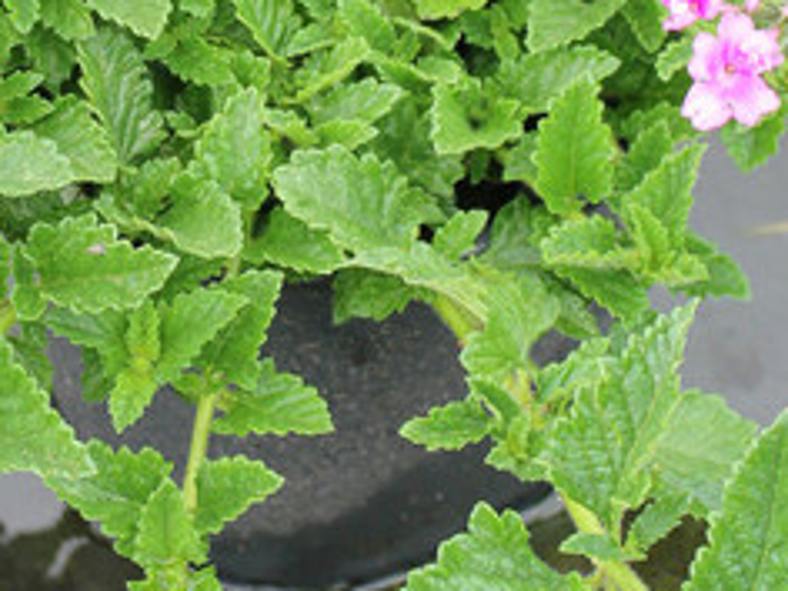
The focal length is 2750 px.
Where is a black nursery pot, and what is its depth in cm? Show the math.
Position in the image: (342, 469)
Endpoints: (65, 415), (545, 489)
Span in the image = sqrt((545 - 65)^2 + (489 - 415)^2) = 486 px
True span ≈ 13.5 cm
Distance = focal length * true span / span in the image = 2750 * 13.5 / 486 = 76.4 cm
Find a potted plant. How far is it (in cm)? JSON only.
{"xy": [288, 61], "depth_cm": 68.8}
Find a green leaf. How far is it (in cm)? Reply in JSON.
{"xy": [752, 549], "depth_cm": 57.1}
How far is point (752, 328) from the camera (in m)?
0.857
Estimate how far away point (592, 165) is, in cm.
64.5
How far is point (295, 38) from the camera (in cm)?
67.3
